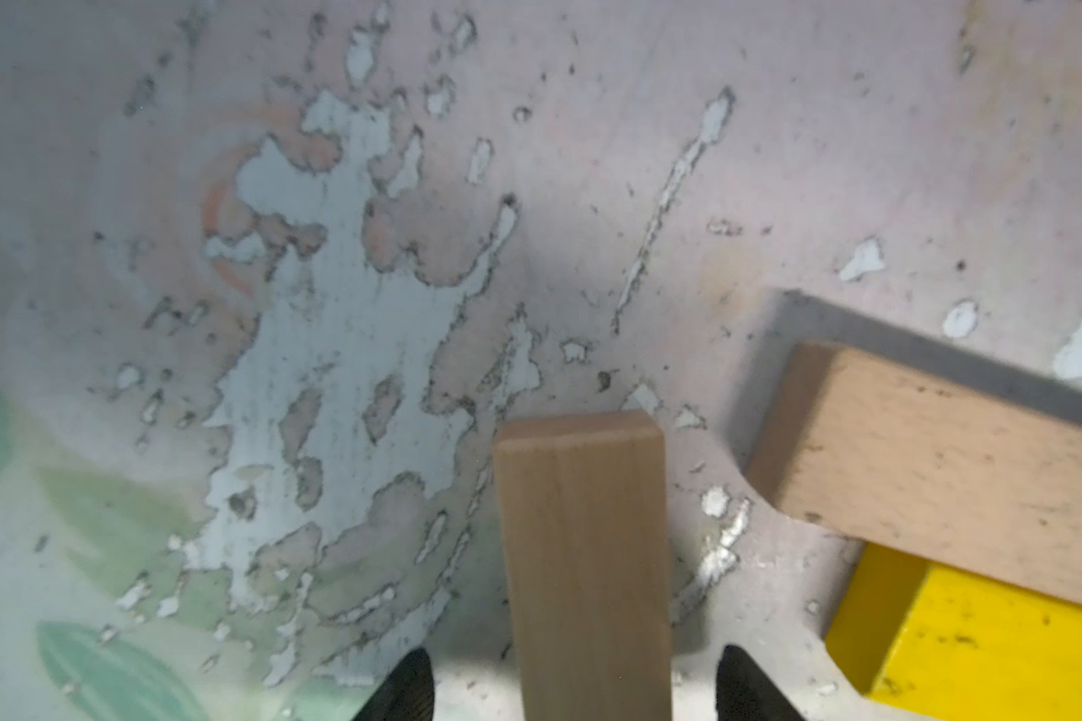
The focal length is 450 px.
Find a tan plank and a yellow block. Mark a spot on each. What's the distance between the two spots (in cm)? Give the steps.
Tan plank: at (919, 465), depth ~ 8.0 cm
Yellow block: at (950, 645), depth ~ 8.6 cm
Offset across the image ~ 3.5 cm
Depth offset = 8.6 - 8.0 = 0.6 cm
Distance = sqrt(offset across the image**2 + depth offset**2) = sqrt(3.5**2 + 0.6**2) = 3.6 cm
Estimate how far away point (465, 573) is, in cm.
9.4
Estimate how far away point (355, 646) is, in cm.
9.6
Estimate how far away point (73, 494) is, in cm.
8.7
